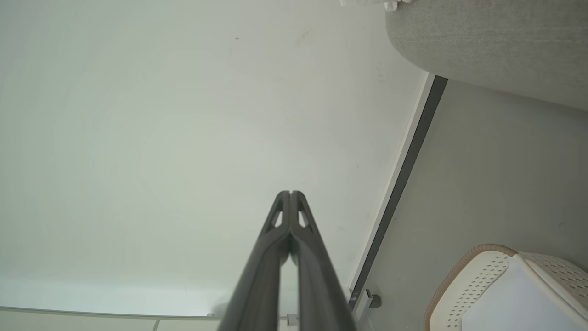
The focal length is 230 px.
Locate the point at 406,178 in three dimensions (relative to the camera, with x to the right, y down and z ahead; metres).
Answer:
(0.406, -0.015, 0.794)

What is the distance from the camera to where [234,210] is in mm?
828

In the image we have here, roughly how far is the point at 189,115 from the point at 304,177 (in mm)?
401

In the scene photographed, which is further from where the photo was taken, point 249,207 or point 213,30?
point 249,207

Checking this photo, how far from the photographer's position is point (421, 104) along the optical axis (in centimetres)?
65.7

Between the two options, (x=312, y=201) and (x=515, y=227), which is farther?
(x=312, y=201)

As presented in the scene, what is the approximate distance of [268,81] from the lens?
0.609 m

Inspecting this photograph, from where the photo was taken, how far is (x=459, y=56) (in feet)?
0.774

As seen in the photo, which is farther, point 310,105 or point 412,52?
point 310,105

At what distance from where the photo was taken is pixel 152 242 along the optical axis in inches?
34.84

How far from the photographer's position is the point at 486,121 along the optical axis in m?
0.512

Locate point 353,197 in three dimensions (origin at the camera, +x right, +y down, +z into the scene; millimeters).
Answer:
(222, 55, 831)

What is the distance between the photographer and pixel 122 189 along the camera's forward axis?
75.3 centimetres

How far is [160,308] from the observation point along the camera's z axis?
111.9 centimetres

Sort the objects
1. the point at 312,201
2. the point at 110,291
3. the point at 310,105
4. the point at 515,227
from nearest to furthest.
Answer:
the point at 515,227
the point at 310,105
the point at 312,201
the point at 110,291

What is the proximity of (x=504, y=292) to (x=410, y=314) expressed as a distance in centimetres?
43.3

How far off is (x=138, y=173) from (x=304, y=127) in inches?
21.97

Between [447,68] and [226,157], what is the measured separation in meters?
0.604

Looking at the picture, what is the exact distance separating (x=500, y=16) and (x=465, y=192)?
515 millimetres

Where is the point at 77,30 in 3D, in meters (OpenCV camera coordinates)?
(-0.523, -0.371, 0.509)

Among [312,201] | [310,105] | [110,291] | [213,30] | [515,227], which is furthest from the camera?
[110,291]

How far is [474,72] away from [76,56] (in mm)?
834

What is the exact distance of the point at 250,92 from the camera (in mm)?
621
